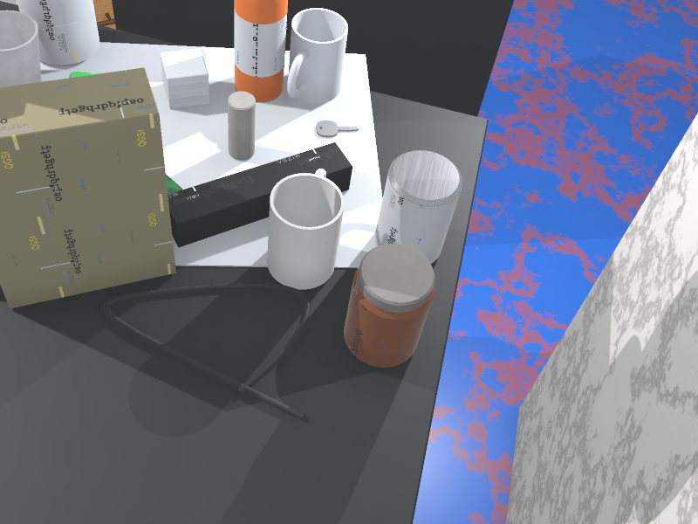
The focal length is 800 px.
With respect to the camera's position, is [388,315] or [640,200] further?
[640,200]

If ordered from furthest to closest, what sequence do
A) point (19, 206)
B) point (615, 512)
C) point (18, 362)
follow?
point (615, 512)
point (18, 362)
point (19, 206)

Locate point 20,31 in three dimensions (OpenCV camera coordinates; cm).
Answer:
(-38.2, -26.9, 93.6)

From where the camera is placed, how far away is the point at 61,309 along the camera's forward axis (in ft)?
2.568

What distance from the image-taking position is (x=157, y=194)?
720mm

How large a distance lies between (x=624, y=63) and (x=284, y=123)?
5.194 ft

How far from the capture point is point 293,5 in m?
1.374

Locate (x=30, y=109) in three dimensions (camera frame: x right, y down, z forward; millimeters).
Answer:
(-251, -120, 633)

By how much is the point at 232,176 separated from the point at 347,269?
0.157 metres

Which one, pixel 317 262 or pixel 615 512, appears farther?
pixel 615 512

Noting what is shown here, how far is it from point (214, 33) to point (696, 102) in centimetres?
138.8

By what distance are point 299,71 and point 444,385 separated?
804 millimetres

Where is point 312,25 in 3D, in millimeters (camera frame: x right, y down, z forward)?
(-44, -287, 978)

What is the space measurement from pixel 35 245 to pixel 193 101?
0.317 metres

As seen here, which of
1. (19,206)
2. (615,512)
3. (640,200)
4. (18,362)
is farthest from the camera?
(640,200)

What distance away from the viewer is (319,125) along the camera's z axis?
969 mm

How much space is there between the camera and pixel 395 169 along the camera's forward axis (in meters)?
0.789

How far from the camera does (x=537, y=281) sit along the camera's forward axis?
1.748m

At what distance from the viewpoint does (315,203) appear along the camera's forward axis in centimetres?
82.0

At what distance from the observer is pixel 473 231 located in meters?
1.814

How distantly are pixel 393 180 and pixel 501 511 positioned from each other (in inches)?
33.86

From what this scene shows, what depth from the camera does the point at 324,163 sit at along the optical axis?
2.890ft

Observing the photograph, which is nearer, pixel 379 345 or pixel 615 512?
pixel 379 345
